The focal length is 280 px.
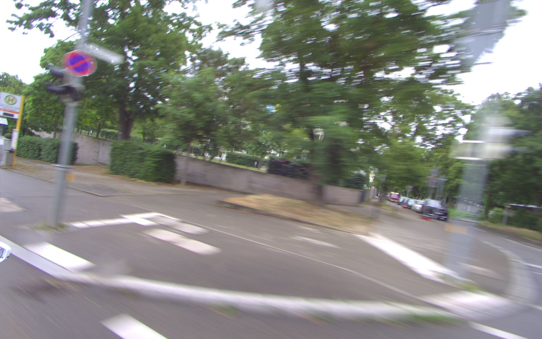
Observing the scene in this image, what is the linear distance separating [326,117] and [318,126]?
2.33 ft

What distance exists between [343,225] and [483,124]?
186 inches

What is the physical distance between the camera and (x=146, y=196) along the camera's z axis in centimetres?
957

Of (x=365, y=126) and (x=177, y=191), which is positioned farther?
(x=177, y=191)

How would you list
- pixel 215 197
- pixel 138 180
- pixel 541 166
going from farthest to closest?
pixel 541 166
pixel 138 180
pixel 215 197

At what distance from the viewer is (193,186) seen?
49.8 feet

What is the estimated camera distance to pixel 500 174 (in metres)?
25.7

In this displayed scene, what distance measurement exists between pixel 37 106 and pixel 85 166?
465 cm

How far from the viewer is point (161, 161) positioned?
45.6ft

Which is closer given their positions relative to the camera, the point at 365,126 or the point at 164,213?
the point at 164,213

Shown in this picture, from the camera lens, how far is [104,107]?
16.9m

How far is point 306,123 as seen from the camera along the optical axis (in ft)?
37.0

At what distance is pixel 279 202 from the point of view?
10843 mm

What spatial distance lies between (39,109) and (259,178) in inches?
593

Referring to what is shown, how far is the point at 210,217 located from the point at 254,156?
4077cm

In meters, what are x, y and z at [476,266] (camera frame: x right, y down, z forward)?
(4.84, 2.04, 6.59)

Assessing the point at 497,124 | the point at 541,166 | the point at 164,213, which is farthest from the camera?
the point at 541,166

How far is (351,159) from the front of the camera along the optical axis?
9219mm

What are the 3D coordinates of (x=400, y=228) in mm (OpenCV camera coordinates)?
(4621, 1766, 10044)

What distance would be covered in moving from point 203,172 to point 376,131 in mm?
10094

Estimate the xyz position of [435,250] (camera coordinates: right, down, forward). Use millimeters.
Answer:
(4319, 1877, 7375)

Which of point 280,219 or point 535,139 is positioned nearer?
point 280,219

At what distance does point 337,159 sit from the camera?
976 cm
